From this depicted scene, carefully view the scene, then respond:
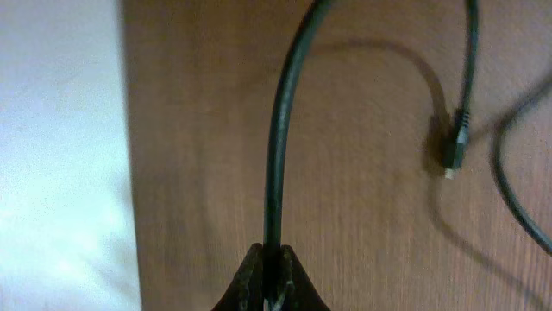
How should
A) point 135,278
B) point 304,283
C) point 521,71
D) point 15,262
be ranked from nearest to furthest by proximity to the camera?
point 304,283 < point 521,71 < point 15,262 < point 135,278

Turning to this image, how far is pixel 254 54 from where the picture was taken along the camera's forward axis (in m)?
0.241

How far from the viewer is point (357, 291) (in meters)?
0.229

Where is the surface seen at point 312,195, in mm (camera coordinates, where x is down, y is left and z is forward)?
(34, -33, 235)

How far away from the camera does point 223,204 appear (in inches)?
10.73

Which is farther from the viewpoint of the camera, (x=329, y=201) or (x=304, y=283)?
(x=329, y=201)

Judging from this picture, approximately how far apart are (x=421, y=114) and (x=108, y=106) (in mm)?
299

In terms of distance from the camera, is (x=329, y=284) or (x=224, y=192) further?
(x=224, y=192)

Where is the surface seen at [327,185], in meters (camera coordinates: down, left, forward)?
(0.025, -0.044, 0.229)

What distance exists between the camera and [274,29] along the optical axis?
0.760 ft

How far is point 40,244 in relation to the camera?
0.240 meters

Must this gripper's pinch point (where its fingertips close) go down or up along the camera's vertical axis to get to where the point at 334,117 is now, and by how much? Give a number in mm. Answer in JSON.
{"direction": "up", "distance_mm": 64}

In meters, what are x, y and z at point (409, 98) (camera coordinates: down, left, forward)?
(-0.039, -0.096, 0.197)

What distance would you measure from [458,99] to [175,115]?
0.244 meters

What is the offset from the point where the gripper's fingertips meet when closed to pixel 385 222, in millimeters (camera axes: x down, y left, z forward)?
(17, -86, 119)

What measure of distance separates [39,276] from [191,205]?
138 millimetres

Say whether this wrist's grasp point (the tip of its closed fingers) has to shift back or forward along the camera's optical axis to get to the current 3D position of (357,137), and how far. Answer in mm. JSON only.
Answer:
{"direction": "forward", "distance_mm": 120}

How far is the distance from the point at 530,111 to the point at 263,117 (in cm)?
18.3

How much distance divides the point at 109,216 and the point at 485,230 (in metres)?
0.339

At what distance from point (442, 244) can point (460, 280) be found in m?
0.027

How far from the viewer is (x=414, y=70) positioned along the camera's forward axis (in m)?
0.194

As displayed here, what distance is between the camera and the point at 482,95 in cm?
18.0

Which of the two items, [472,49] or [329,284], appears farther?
[329,284]

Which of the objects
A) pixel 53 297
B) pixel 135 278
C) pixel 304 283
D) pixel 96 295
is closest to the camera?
pixel 304 283

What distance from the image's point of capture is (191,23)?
26.4 centimetres

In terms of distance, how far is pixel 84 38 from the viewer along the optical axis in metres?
0.273

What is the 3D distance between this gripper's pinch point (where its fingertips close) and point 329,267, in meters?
0.161
